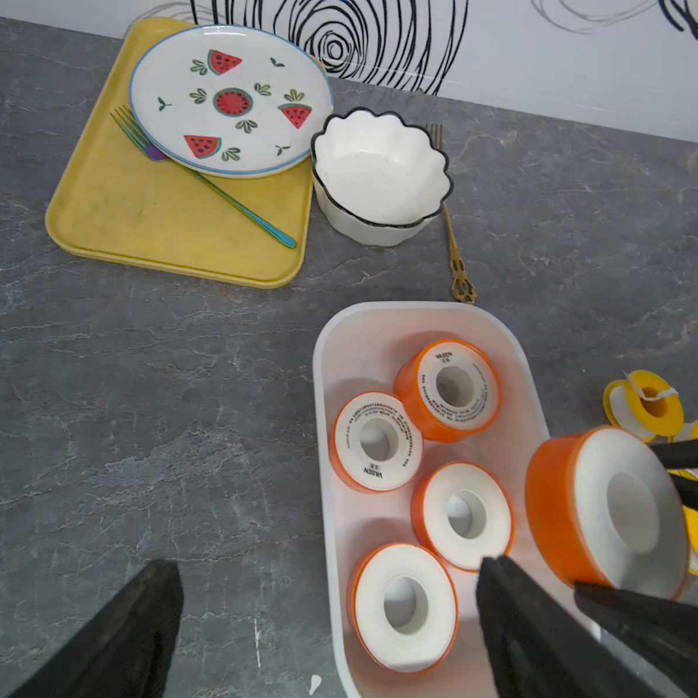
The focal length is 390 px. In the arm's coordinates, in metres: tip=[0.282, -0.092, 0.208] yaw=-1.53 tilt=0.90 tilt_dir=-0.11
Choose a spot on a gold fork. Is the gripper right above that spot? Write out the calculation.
Gold fork: at (456, 255)
Going straight down, the gripper lands at: (274, 550)
Error right in the picture ≈ 0.172 m
Error up in the picture ≈ 0.257 m
Picture right, in the arm's axes = (cos(yaw), sin(yaw)) = (cos(-1.53), sin(-1.53)) = (0.041, -0.999)
Picture up, in the arm's axes = (-sin(yaw), cos(yaw)) = (0.999, 0.041)
Move = error right × picture right + error up × picture up = 0.172 × (0.041, -0.999) + 0.257 × (0.999, 0.041) = (0.264, -0.161) m
Target = tip + move = (0.282, -0.092) + (0.264, -0.161) = (0.546, -0.253) m
Distance to move = √(0.264² + (-0.161)²) = 0.309 m
Lined up (within 0.02 m)? 0.309 ≥ 0.02, so no
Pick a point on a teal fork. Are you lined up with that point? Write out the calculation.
Teal fork: at (232, 200)
Going straight down, the gripper lands at: (274, 550)
Error right in the picture ≈ -0.057 m
Error up in the picture ≈ 0.287 m
Picture right, in the arm's axes = (cos(yaw), sin(yaw)) = (cos(-1.53), sin(-1.53)) = (0.041, -0.999)
Picture up, in the arm's axes = (-sin(yaw), cos(yaw)) = (0.999, 0.041)
Move = error right × picture right + error up × picture up = -0.057 × (0.041, -0.999) + 0.287 × (0.999, 0.041) = (0.284, 0.069) m
Target = tip + move = (0.282, -0.092) + (0.284, 0.069) = (0.566, -0.023) m
Distance to move = √(0.284² + 0.069²) = 0.292 m
Lined up (within 0.02 m)? 0.292 ≥ 0.02, so no
